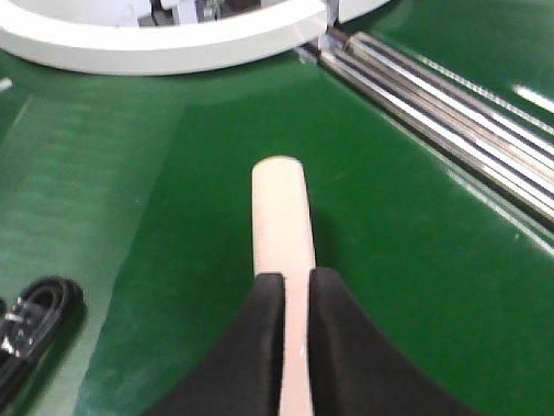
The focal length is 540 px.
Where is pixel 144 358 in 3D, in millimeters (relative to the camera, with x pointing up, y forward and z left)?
(-98, 368, 87)

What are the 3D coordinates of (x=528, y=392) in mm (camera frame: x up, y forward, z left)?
(-112, 337, -153)

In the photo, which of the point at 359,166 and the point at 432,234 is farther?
the point at 359,166

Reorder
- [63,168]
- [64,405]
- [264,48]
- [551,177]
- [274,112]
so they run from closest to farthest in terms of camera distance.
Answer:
1. [64,405]
2. [551,177]
3. [63,168]
4. [274,112]
5. [264,48]

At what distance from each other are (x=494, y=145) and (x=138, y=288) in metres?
0.33

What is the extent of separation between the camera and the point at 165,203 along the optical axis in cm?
45.7

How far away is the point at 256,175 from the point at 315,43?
0.27 metres

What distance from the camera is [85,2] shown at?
0.91 metres

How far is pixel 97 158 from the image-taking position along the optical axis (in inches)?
19.60

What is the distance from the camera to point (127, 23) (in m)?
1.00

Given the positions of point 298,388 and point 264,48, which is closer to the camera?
point 298,388

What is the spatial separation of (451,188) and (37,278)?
33.2cm

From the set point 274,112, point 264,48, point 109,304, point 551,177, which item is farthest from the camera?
point 264,48

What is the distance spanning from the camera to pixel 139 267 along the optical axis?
0.42m

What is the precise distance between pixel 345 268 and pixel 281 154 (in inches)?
5.30

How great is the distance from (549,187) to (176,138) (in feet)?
1.08

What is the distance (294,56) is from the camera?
59.4 centimetres

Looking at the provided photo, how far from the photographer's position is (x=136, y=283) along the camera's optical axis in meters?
0.41

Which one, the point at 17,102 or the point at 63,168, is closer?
the point at 63,168

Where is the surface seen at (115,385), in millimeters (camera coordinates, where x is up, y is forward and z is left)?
(-112, 357, 102)

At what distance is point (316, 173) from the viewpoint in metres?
0.47

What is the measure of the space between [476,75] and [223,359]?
21.59 inches

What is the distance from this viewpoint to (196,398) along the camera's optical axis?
0.07m
